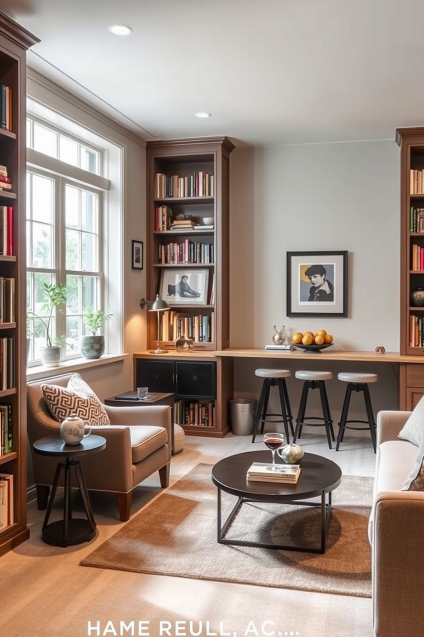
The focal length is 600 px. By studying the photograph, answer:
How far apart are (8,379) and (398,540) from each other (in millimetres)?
2086

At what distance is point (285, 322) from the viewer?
5.92 metres

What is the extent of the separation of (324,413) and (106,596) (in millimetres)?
3120

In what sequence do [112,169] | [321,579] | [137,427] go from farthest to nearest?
[112,169] → [137,427] → [321,579]

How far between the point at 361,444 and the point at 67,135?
3.62 m

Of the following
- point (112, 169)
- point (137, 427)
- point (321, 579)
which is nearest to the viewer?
point (321, 579)

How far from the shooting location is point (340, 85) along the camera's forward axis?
4.16 meters

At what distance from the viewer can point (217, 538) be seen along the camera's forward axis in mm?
3173

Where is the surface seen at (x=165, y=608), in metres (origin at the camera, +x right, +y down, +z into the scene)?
(-0.19, 1.20, 2.47)

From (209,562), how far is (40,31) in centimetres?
298

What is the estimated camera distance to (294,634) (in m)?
2.29

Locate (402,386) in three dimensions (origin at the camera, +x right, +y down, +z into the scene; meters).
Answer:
(1.62, 0.58, 5.08)

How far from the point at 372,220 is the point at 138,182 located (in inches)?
88.2

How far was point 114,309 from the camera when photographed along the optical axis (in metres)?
5.32

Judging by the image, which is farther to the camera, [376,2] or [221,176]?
[221,176]

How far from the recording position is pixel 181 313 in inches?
240

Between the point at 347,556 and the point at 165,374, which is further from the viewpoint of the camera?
the point at 165,374

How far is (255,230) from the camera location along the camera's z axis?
599 centimetres

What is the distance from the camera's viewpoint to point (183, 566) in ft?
9.38

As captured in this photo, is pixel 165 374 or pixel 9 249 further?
pixel 165 374

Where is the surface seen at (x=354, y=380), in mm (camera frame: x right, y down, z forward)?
(1214, 525, 5106)

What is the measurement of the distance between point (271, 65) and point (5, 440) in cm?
277

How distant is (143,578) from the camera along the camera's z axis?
275 cm
